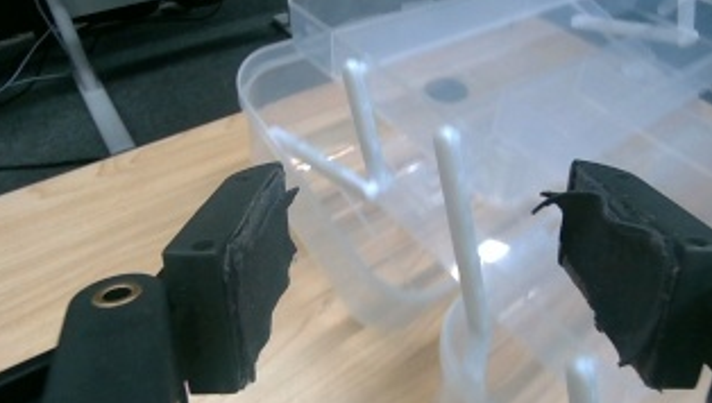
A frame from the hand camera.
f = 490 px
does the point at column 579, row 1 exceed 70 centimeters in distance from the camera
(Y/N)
N
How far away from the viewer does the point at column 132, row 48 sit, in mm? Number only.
1865
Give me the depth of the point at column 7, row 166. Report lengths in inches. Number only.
56.3
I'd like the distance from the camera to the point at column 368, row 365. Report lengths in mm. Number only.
322
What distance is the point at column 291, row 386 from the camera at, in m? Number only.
0.313
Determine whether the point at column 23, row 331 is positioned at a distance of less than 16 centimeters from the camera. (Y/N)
N
